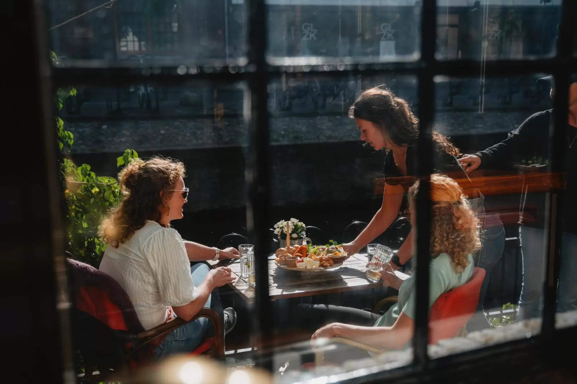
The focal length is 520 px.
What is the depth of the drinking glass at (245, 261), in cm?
282.2
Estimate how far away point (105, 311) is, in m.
2.002
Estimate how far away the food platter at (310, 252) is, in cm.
281.1
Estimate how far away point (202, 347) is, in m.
2.422
